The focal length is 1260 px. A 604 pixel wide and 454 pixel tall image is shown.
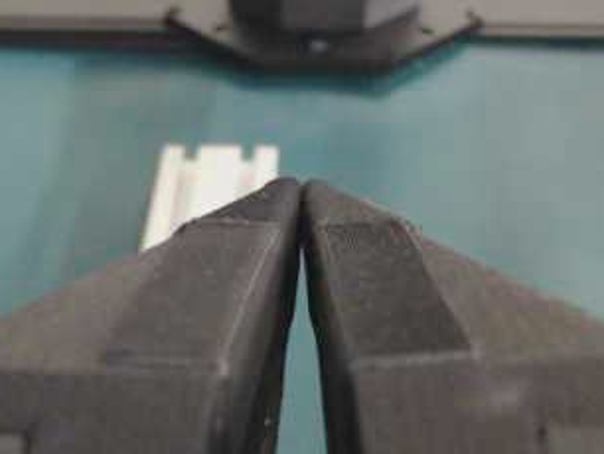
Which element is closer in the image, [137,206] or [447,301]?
[447,301]

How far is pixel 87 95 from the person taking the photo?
0.79m

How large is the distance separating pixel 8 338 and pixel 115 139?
65.2 cm

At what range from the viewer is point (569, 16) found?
894 millimetres

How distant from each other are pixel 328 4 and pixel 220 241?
2.258 feet

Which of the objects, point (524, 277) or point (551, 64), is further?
point (551, 64)

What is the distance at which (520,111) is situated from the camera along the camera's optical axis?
779mm

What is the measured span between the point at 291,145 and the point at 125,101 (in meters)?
0.12

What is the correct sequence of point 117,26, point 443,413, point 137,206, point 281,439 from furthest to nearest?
1. point 117,26
2. point 137,206
3. point 281,439
4. point 443,413

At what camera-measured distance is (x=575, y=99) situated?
79.2 cm

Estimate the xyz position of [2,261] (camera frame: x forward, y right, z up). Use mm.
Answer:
(647, -152, -17)

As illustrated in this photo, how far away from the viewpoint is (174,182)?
704 millimetres

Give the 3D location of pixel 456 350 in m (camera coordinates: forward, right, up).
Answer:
(0.099, 0.012, -0.010)

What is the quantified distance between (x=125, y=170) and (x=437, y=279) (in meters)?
0.62

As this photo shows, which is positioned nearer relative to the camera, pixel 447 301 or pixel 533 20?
pixel 447 301

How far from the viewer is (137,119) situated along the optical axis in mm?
769

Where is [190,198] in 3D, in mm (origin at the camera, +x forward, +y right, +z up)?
(690, -61, 16)

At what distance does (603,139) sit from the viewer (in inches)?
29.56

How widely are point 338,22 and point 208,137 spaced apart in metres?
0.13

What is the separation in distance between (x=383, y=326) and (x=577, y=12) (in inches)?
32.89

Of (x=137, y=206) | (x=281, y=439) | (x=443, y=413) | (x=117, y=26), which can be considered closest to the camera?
(x=443, y=413)

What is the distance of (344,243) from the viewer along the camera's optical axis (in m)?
0.13

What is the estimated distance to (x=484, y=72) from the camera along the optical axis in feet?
2.70
